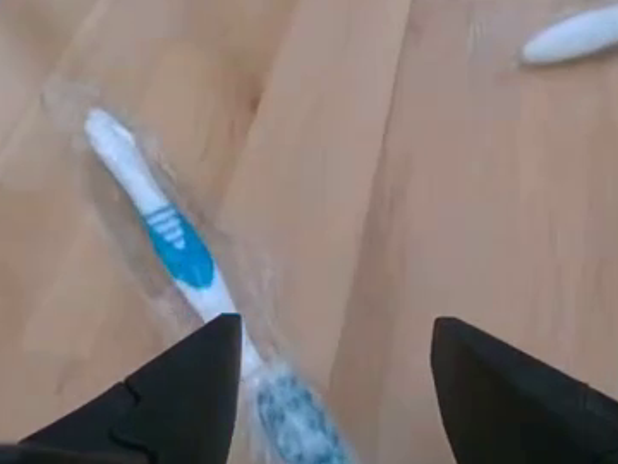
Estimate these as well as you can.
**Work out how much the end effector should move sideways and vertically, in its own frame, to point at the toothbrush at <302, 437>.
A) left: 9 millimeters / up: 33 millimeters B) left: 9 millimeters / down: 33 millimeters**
B)

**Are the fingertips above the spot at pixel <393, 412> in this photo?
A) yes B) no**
A)

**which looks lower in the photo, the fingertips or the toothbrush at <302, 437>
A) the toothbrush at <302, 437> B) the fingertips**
A)

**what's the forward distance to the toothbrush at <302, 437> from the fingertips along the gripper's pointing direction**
10 millimeters

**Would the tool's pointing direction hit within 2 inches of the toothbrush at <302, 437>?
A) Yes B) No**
A)

